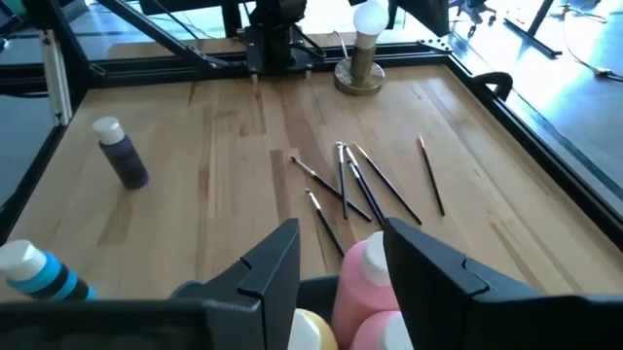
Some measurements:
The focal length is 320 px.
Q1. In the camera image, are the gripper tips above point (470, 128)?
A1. no

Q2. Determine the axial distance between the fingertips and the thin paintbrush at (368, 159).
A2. about 35.5 cm

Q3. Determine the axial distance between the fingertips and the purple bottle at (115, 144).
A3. about 26.3 cm

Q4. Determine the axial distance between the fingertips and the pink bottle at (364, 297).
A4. about 5.8 cm

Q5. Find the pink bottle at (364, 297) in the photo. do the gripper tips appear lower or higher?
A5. higher

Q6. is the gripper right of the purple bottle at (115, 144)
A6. yes

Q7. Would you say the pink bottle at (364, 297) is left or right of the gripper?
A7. right

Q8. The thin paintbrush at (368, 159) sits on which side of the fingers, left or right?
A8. right

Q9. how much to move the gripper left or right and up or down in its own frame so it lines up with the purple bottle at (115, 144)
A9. 25.1 cm left, then 4.1 cm down

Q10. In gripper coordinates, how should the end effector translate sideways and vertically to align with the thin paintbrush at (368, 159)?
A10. 6.4 cm right, then 9.0 cm down

